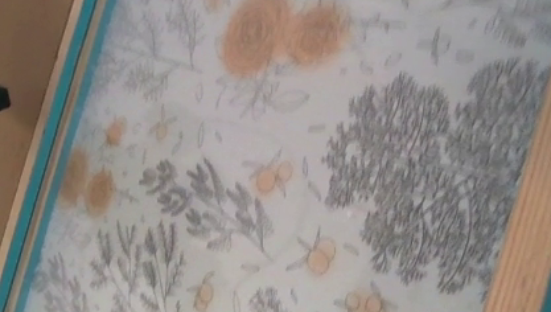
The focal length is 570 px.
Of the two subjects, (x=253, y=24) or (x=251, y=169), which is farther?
(x=253, y=24)

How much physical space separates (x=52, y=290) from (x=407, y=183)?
25.4 cm

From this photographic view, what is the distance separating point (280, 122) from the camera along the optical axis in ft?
0.839

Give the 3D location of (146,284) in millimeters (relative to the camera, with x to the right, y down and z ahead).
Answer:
(-68, 68, 293)

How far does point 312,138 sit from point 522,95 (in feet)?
0.281

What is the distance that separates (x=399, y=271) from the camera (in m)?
0.200

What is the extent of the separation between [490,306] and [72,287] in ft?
0.851

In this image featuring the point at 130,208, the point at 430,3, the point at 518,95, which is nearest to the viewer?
the point at 518,95

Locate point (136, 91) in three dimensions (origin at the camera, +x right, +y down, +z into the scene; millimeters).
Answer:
(-84, -39, 342)

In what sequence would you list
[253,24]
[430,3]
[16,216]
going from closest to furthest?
1. [430,3]
2. [253,24]
3. [16,216]

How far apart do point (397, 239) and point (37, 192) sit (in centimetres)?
27.0

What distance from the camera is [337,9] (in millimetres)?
249

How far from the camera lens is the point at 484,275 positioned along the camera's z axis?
18.0 cm

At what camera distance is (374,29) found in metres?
0.233

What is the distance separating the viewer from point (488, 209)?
0.185m

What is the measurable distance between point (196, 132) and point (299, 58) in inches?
2.81

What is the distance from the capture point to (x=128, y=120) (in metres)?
0.341

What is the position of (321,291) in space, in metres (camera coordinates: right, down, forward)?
(0.018, 0.053, 0.219)

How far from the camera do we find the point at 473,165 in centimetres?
19.2

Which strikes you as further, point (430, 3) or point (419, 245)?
point (430, 3)

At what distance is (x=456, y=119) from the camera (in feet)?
0.655

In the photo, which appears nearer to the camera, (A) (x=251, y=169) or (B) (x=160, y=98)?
(A) (x=251, y=169)
